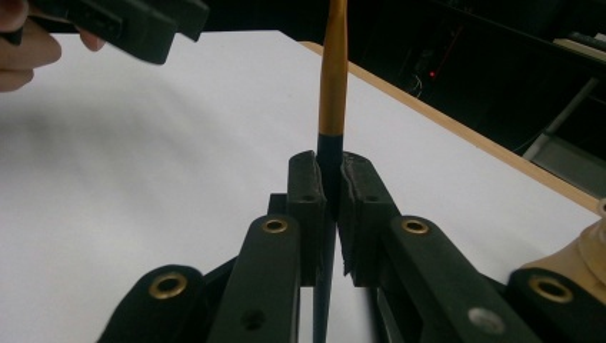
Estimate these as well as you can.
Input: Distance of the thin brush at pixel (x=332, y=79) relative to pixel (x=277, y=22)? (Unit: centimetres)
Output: Approximately 143.6 centimetres.
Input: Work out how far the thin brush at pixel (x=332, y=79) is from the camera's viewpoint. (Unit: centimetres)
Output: The thin brush at pixel (x=332, y=79) sits about 8.3 centimetres away.
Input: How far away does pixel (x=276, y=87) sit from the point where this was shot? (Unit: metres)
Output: Approximately 0.387 metres.
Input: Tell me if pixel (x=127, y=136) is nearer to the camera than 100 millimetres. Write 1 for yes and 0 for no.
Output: 0
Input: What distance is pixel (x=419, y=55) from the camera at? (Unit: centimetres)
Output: I'd estimate 175.7 centimetres.
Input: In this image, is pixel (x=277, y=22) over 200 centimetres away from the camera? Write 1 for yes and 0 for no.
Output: 0
